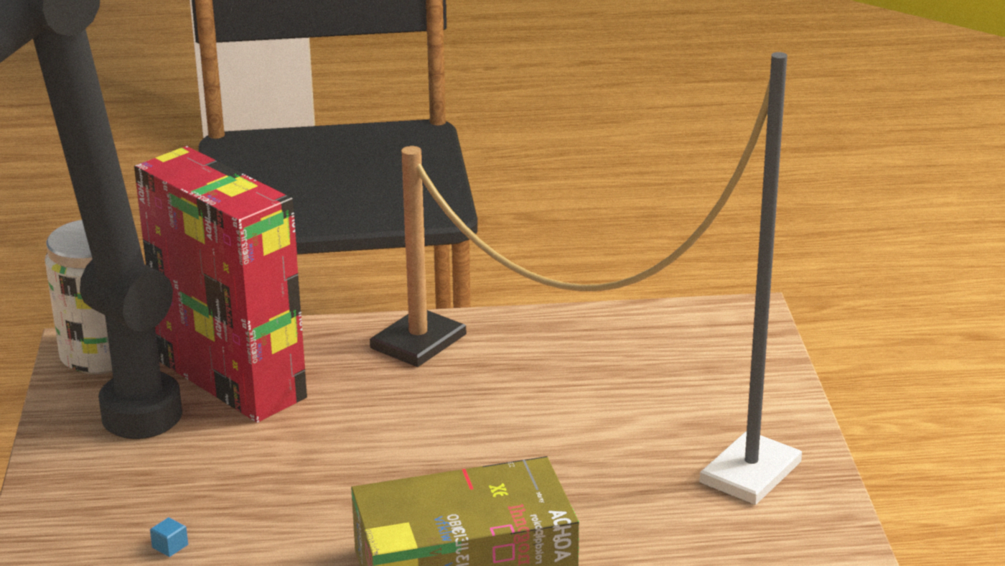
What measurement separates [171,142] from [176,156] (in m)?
2.48

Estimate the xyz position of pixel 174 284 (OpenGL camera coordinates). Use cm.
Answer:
(-31.9, -0.2, -179.3)

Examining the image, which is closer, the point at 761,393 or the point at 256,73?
the point at 761,393

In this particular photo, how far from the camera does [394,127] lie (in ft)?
10.41

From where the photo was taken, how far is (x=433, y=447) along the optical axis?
1.74m

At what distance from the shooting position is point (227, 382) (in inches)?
70.35

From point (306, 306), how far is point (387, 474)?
74.15 inches

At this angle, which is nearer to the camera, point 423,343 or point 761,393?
point 761,393

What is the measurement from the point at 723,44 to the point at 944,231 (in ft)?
3.54

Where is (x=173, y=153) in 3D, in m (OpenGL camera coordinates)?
(-0.320, 0.126, -1.790)

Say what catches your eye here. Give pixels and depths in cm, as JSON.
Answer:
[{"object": "cube", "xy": [169, 536], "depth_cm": 158.5}]

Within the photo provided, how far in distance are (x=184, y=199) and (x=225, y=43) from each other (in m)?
2.29

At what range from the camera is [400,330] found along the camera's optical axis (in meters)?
1.90

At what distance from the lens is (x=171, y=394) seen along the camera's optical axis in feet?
5.77

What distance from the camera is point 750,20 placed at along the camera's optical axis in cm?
483.7

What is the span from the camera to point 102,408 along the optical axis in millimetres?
1752

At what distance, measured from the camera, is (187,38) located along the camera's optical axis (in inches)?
187.63

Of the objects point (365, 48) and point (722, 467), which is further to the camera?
point (365, 48)
